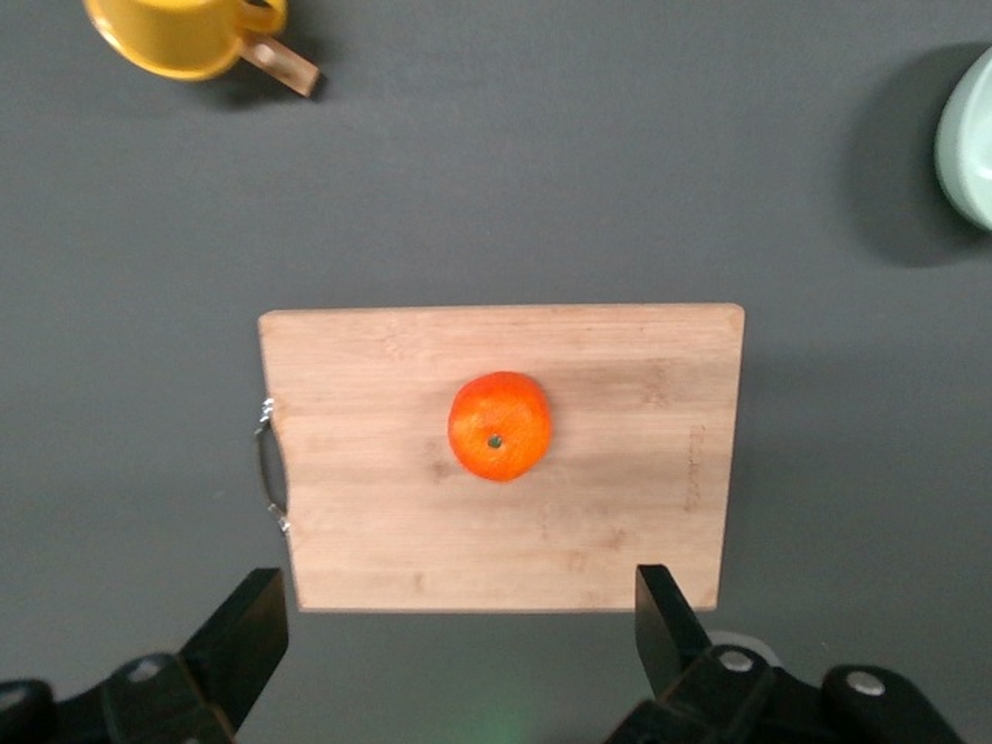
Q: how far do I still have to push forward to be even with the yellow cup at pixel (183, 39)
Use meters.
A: 0.159 meters.
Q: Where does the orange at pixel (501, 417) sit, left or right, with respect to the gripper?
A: The orange at pixel (501, 417)? right.
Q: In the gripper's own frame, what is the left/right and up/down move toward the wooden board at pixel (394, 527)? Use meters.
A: It's 0.071 meters to the left and 0.077 meters down in the gripper's frame.
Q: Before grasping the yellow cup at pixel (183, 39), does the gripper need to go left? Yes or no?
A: yes
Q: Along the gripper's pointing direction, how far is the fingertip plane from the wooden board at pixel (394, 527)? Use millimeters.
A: Approx. 287 millimeters.
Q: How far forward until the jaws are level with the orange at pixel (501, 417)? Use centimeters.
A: 20.9 centimeters along the approach axis.
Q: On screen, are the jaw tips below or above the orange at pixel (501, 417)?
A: In the picture, the jaw tips are below the orange at pixel (501, 417).
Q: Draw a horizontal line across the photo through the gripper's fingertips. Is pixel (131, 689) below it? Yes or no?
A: Yes.
